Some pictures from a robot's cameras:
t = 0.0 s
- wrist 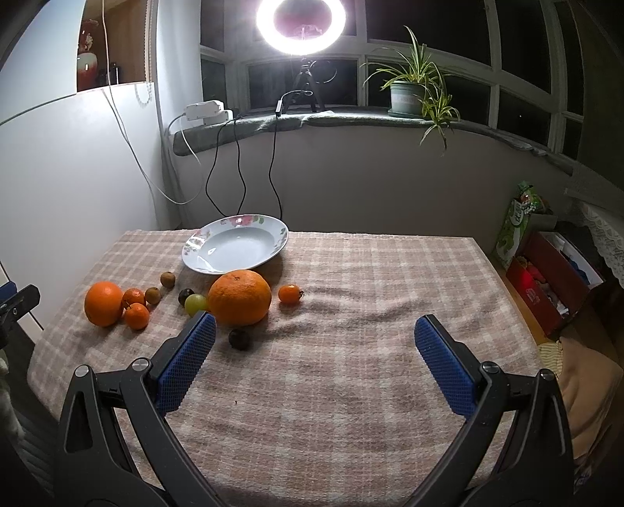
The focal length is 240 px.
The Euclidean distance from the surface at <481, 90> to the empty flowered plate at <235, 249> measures fifty-six inches.
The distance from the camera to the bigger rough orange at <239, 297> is ten inches.
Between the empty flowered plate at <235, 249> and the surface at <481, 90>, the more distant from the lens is the surface at <481, 90>.
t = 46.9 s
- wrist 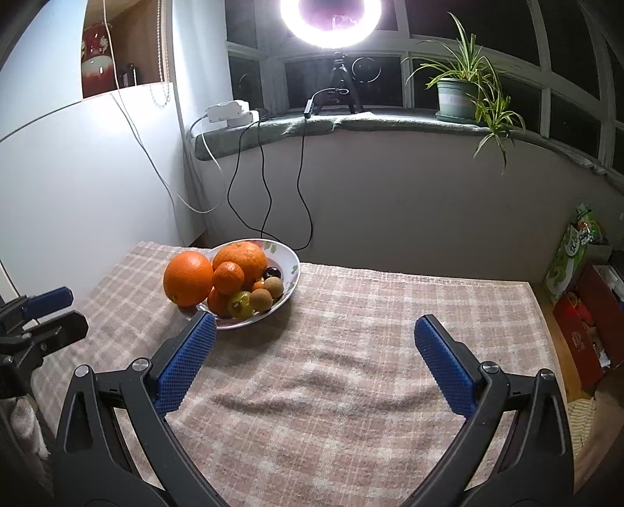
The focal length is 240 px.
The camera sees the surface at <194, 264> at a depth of ten inches.
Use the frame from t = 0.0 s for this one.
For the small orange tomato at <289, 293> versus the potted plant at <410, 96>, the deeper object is the potted plant.
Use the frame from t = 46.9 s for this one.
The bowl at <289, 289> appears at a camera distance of eleven inches.
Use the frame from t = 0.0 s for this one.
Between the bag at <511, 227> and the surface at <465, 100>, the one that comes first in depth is the bag at <511, 227>.
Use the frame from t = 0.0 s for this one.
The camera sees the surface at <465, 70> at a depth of thirty-two inches.
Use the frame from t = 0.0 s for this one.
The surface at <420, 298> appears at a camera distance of eleven inches.
